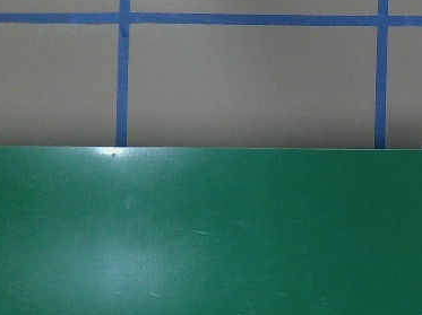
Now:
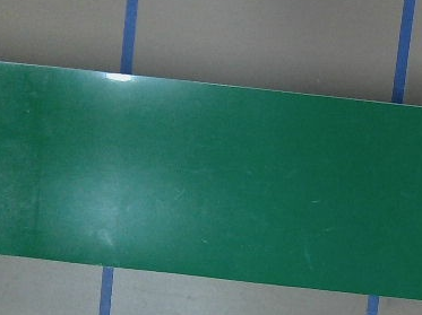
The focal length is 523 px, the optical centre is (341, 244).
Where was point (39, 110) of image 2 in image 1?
[42, 187]
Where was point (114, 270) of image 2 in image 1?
out of view
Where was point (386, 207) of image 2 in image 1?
[379, 247]
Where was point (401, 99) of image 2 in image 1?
[383, 145]
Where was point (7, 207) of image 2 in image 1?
[17, 282]
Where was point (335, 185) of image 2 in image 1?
[328, 231]
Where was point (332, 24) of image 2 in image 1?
[311, 80]
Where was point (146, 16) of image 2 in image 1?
[137, 89]
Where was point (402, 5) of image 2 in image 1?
[375, 56]
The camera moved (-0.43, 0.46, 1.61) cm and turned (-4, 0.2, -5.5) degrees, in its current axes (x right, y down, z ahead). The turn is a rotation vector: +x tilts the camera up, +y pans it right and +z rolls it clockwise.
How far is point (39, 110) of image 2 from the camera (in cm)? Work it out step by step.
In image 1: (42, 187)
Lens distortion: small
Without the rotation = (42, 187) rotated by (4, -0.2, 5.5) degrees = (45, 121)
Parallax in y = 121 - 110 = 11 px
Pixels from centre = 121 - 244 = -123 px
Depth = (focal length * move down - pixels from centre * move ahead) / parallax = (523 * 0.46 - (-123) * 1.61) / 11 = (240.58 - (-198.03)) / 11 = 438.61 / 11 = 39.9 cm
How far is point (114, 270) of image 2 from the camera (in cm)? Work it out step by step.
In image 1: out of view, so can't triangulate
Depth ≈ 47.1 cm
